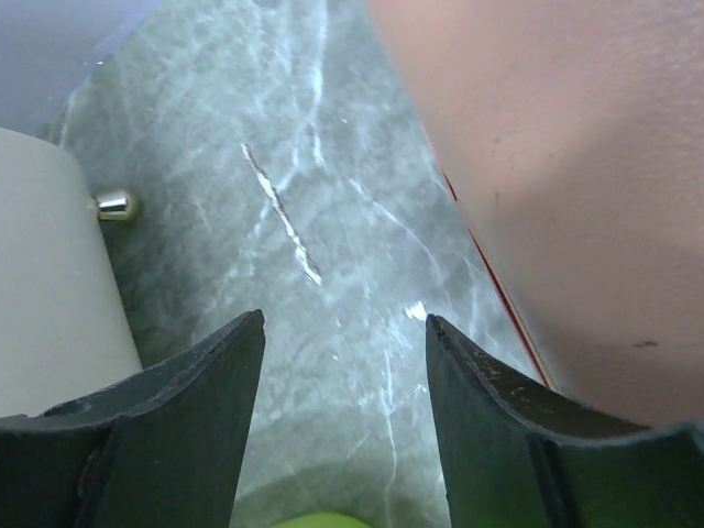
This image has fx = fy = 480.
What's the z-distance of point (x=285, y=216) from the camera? The picture puts point (x=285, y=216) at a depth of 31.0 cm.
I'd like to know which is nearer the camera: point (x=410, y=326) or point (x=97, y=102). Between point (x=97, y=102) and point (x=410, y=326), the nearer to the camera turns out to be point (x=410, y=326).
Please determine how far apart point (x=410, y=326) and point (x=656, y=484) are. As the crow flies, point (x=410, y=326) to point (x=656, y=484) is 25.0 cm.
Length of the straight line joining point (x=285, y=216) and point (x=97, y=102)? The vector from point (x=285, y=216) to point (x=97, y=102) has a length of 17.4 cm.
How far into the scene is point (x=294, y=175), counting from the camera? Seen from the camera, point (x=294, y=175) lies at a depth of 30.6 cm.
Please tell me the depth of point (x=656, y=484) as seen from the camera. The picture puts point (x=656, y=484) at a depth of 4.0 cm.
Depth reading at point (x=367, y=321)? The range from the camera to point (x=367, y=321) is 29.9 cm.
